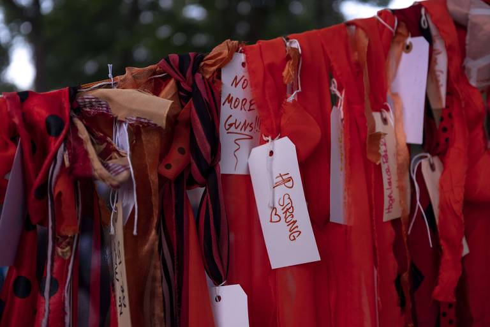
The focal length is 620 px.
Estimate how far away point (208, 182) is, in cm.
59.2
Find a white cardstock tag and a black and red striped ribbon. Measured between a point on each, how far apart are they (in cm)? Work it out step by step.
White cardstock tag: pixel (285, 207), depth ≈ 59.9 cm
Black and red striped ribbon: pixel (202, 160), depth ≈ 58.4 cm
Difference in the image plane ≈ 9.1 cm
Depth difference = 59.9 − 58.4 = 1.5 cm
Distance = √(difference in the image plane² + depth difference²) = √(9.1² + 1.5²) = 9.2 cm
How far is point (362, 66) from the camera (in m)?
0.65
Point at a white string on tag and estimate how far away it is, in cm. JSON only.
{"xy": [118, 144], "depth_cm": 57.7}
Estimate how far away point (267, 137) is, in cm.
61.4
